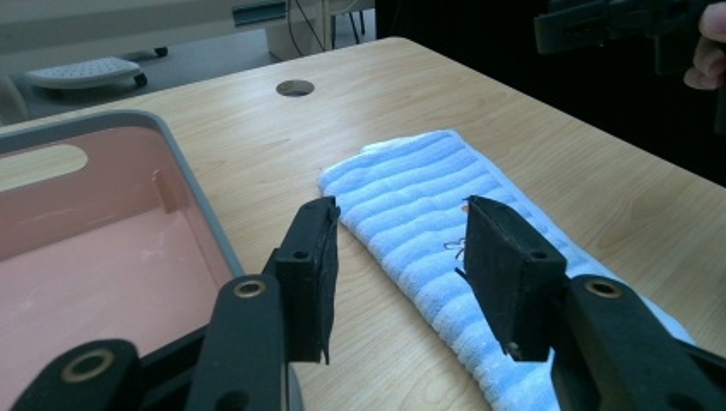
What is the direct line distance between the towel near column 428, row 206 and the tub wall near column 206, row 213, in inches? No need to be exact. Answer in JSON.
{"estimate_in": 7}
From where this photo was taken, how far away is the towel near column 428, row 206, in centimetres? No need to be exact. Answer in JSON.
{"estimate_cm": 30}
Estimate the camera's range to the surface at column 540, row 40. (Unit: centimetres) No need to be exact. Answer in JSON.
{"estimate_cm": 24}
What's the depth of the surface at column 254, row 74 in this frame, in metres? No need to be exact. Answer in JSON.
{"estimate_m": 0.51}
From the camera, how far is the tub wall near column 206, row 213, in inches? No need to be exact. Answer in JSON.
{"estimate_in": 7}
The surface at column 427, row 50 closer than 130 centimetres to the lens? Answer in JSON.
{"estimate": true}
